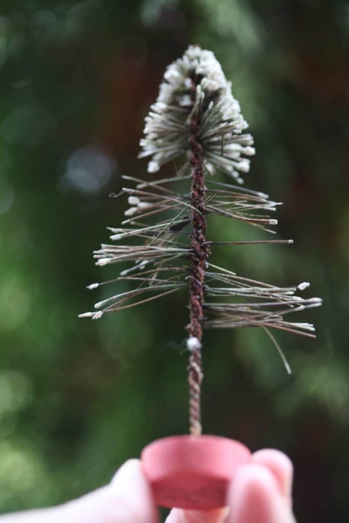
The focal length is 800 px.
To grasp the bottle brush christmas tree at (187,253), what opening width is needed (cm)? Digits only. 6.0
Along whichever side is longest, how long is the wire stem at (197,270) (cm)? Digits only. 9.7
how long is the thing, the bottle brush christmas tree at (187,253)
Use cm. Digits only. 13.2
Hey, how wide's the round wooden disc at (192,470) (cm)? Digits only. 2.6
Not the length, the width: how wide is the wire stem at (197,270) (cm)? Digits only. 0.3
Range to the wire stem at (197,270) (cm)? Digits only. 22.1
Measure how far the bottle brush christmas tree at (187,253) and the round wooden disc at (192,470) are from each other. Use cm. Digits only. 6.0
